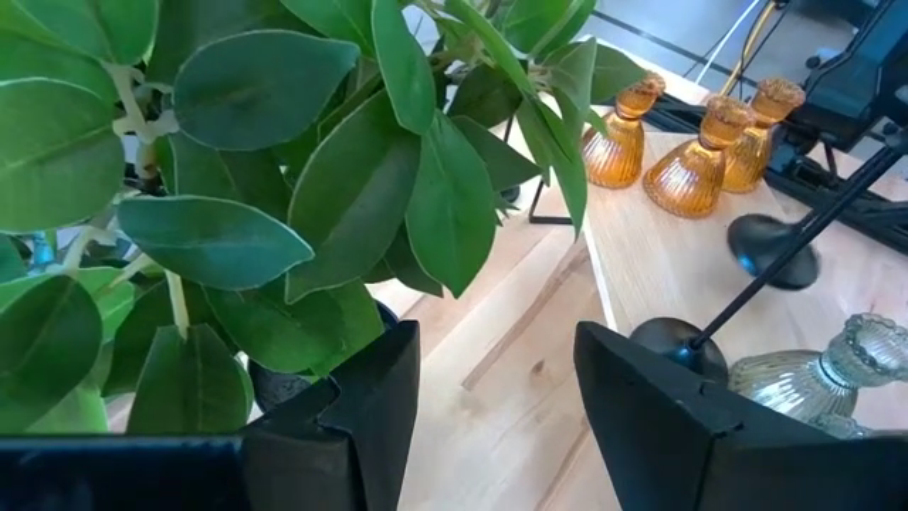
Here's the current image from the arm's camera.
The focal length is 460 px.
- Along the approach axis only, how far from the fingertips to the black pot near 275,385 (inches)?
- About 7.7 inches.
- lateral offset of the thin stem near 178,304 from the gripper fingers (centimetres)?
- Left by 7.4 centimetres.
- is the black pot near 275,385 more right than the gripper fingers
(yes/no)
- No.
